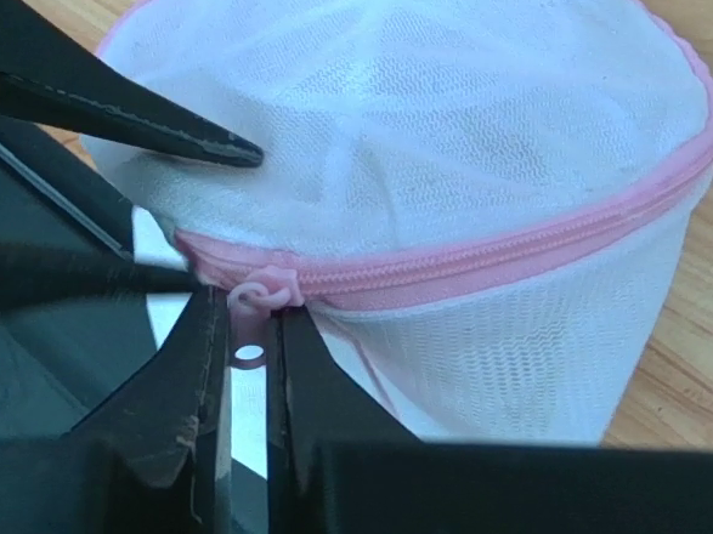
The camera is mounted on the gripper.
The pink zipper near (510,250) appears at a camera distance of 14.5 centimeters.
The spot at pixel (371,212) appears at a camera distance of 14.7 centimeters.
The spot at pixel (655,210) appears at a camera distance of 15.6 centimeters.
The spot at pixel (91,228) appears at a camera distance of 33.9 centimeters.
